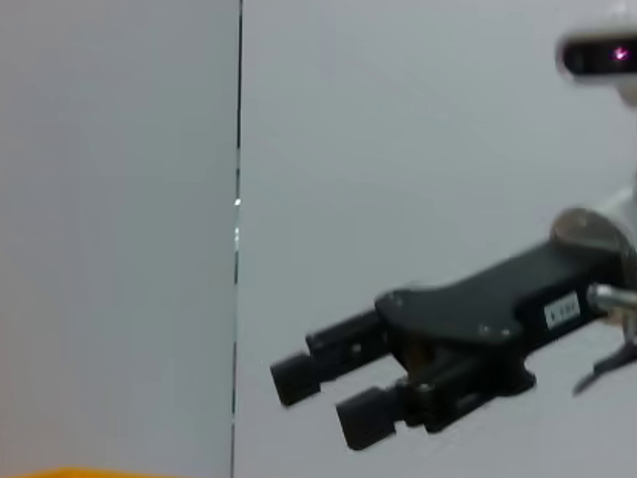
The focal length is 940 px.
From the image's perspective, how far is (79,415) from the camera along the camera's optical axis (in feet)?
2.522

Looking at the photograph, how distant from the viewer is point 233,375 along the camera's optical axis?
0.987m

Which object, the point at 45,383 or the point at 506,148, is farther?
the point at 506,148

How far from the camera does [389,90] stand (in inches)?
37.36

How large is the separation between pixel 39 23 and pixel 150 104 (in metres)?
0.150

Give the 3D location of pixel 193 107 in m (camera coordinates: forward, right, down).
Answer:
(0.941, -0.125, -0.132)

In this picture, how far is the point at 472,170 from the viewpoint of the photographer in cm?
90.9

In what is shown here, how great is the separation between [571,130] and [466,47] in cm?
13.0

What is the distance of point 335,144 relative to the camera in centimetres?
96.5

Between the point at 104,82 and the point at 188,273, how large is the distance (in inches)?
8.18

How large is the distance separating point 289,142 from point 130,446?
0.356 metres

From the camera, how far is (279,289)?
3.200 ft

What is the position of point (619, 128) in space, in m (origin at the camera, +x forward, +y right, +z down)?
(0.863, 0.264, -0.097)

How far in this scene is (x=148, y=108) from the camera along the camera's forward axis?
87.5cm

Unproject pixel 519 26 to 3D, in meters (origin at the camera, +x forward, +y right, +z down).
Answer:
(0.907, 0.185, -0.197)

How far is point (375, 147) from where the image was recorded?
949mm

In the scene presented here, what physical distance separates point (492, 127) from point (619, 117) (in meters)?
0.110

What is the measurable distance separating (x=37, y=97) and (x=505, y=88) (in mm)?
429

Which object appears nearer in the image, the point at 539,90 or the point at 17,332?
the point at 17,332

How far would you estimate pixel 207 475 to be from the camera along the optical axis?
3.083ft

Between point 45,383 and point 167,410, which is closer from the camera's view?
point 45,383
